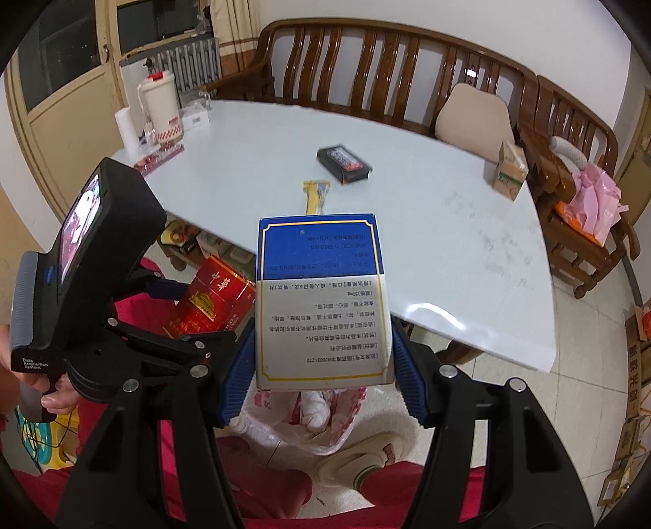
How far does the yellow foil wrapper lie from the point of view of this shot?

Its depth is about 0.308 metres.

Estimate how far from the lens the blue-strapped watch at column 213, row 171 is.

I can't find the blue-strapped watch in this picture.

Find a flat black box. Give the pixel, then the depth in meters.

column 344, row 164, 0.375 metres

Does this frame include the tall blue-and-white cardboard box? Yes or no?

Yes

Could you check which is nearer to the camera, the plastic bag at column 310, row 419 or the point at column 422, row 359?

The point at column 422, row 359 is the nearer one.

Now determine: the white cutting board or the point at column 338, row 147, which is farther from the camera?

I don't see the white cutting board anywhere in the frame.

